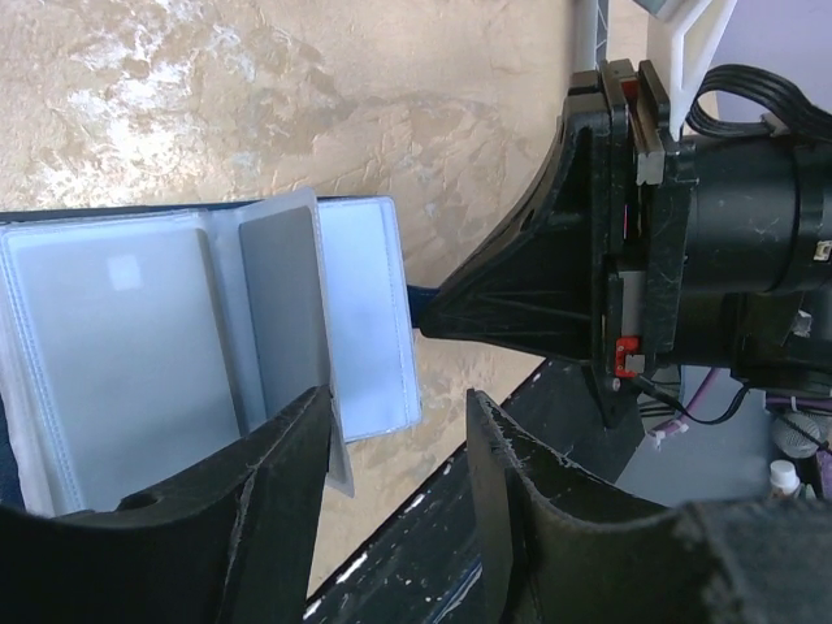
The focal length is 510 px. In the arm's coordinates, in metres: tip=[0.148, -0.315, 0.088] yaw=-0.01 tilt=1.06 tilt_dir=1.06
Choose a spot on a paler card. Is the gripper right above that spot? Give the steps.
Paler card: at (118, 351)
Going straight down, the gripper lands at: (279, 379)
Offset right in the picture: about -0.061 m
Offset up in the picture: about 0.013 m
Picture right, in the arm's axes = (cos(yaw), sin(yaw)) = (cos(-0.01), sin(-0.01)) = (1.000, -0.010)
Picture up, in the arm's axes = (-sin(yaw), cos(yaw)) = (0.010, 1.000)
Move = offset right * picture right + offset up * picture up = -0.061 * (1.000, -0.010) + 0.013 * (0.010, 1.000) = (-0.061, 0.014) m
Goal = tip + move = (0.148, -0.315) + (-0.061, 0.014) = (0.087, -0.301) m
Distance to move = sqrt((-0.061)^2 + 0.014^2) = 0.063 m
Lined up (within 0.02 m)? 0.063 >= 0.02, so no
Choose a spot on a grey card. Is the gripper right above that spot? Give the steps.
Grey card: at (280, 306)
Going straight down, the gripper lands at: (279, 379)
Offset right in the picture: about -0.022 m
Offset up in the picture: about 0.028 m
Picture right, in the arm's axes = (cos(yaw), sin(yaw)) = (cos(-0.01), sin(-0.01)) = (1.000, -0.010)
Picture up, in the arm's axes = (-sin(yaw), cos(yaw)) = (0.010, 1.000)
Move = offset right * picture right + offset up * picture up = -0.022 * (1.000, -0.010) + 0.028 * (0.010, 1.000) = (-0.022, 0.028) m
Goal = tip + move = (0.148, -0.315) + (-0.022, 0.028) = (0.126, -0.287) m
Distance to move = sqrt((-0.022)^2 + 0.028^2) = 0.036 m
Lined up (within 0.02 m)? 0.036 >= 0.02, so no
